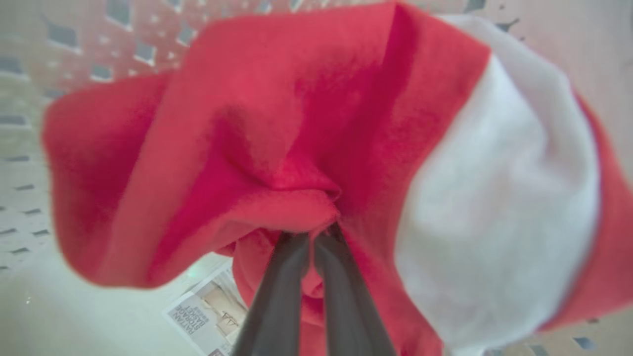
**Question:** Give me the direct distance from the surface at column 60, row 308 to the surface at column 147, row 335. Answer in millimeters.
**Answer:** approximately 47mm

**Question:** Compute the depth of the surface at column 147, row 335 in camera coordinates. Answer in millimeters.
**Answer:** approximately 133mm

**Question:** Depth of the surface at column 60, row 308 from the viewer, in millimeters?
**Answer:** approximately 117mm

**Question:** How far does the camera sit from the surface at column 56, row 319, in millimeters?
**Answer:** approximately 115mm

